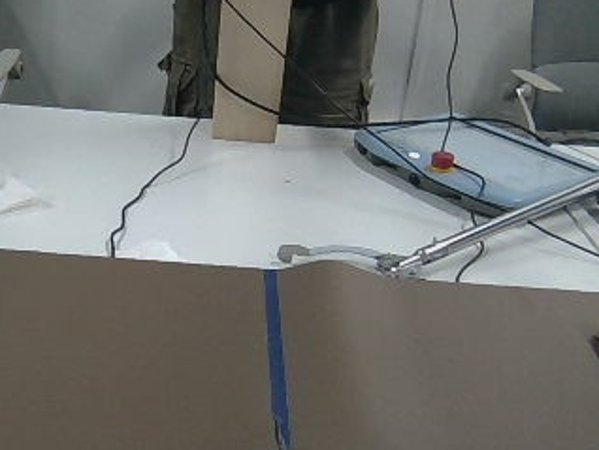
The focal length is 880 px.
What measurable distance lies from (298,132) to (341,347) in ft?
2.54

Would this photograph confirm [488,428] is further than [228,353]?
No

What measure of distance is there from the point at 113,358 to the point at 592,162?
3.121 ft

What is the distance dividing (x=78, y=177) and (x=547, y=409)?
70.8 cm

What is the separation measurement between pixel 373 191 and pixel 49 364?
2.238 feet

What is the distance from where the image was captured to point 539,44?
2.43 meters

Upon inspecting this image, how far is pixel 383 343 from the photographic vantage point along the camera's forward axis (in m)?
0.62

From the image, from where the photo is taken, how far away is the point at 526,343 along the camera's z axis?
2.109 feet

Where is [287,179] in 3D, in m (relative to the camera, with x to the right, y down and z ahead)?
(-0.017, -0.059, 1.168)

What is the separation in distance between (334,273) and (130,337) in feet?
0.59

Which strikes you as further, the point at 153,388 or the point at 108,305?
the point at 108,305

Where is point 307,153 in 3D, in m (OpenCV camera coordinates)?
(0.011, -0.101, 1.267)

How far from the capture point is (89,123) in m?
1.29

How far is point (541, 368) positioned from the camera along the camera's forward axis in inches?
24.26

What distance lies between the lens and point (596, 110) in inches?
96.12

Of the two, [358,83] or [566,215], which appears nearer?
[566,215]

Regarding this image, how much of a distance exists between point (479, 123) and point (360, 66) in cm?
37.9

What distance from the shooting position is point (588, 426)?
0.56 m

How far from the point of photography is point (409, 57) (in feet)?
8.53

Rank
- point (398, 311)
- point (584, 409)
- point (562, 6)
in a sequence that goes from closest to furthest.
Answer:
point (584, 409) < point (398, 311) < point (562, 6)

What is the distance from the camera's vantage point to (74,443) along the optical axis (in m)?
0.48

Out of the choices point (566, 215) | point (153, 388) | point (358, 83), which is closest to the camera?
point (153, 388)

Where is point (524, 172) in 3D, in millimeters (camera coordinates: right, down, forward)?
(290, -67, 1191)
